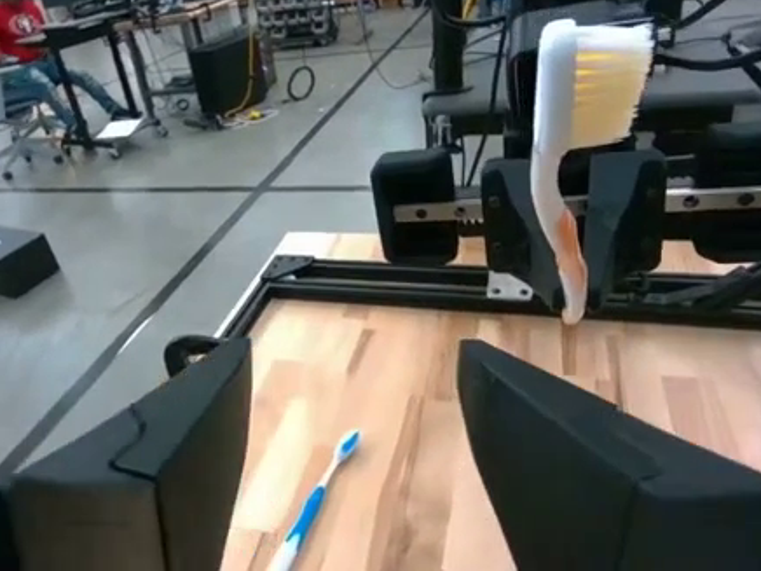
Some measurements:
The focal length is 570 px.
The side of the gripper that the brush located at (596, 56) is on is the right.
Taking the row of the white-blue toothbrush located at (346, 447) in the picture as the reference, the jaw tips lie above it.
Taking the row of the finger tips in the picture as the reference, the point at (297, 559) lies below it.
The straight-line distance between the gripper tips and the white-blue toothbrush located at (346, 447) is 43cm.
